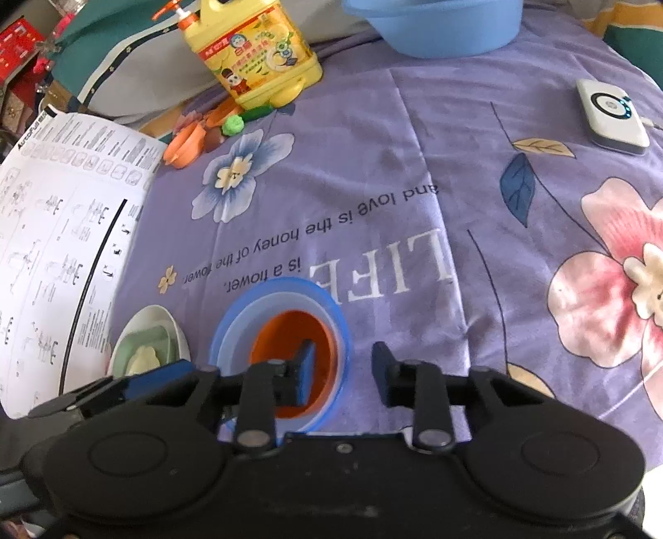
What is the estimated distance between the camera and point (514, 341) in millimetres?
157

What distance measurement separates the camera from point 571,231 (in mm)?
163

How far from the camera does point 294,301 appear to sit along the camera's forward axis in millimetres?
167

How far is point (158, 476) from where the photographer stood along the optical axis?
0.125 ft

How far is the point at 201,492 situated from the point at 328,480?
2.2 centimetres

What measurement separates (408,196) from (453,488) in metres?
0.220

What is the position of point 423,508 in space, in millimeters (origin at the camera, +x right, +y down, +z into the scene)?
(13, 38, 37)

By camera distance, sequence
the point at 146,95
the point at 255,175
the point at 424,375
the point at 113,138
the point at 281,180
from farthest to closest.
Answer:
the point at 113,138
the point at 146,95
the point at 255,175
the point at 281,180
the point at 424,375

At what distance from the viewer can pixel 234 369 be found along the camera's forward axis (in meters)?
0.170

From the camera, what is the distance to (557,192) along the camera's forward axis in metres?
0.177

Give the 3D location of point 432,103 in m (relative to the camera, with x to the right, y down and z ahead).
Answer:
(0.094, -0.179, 0.277)

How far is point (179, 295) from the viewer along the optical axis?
1.039 ft

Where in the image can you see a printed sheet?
(62, 231)

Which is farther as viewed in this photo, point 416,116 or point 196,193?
point 196,193

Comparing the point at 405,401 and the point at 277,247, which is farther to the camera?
the point at 277,247

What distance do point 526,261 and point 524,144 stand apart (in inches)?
4.35

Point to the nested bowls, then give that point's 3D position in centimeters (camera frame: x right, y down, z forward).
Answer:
(289,285), at (-3.0, 0.7, 17.0)

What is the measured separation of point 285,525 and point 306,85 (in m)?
0.501

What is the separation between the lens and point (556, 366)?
0.455ft
